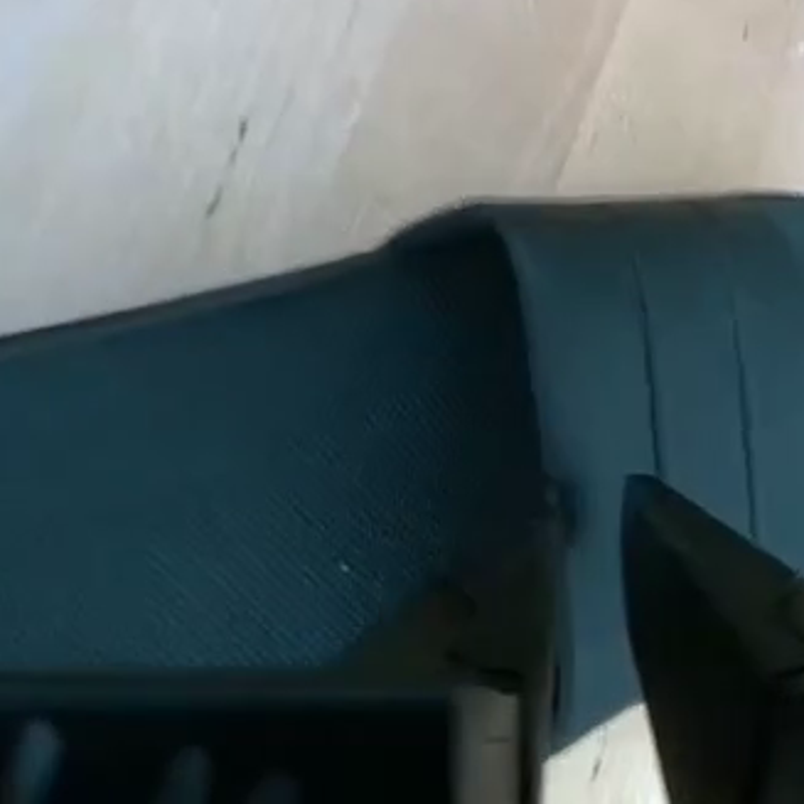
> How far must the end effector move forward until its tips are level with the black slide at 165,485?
~1.2in
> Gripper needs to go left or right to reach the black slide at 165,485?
left
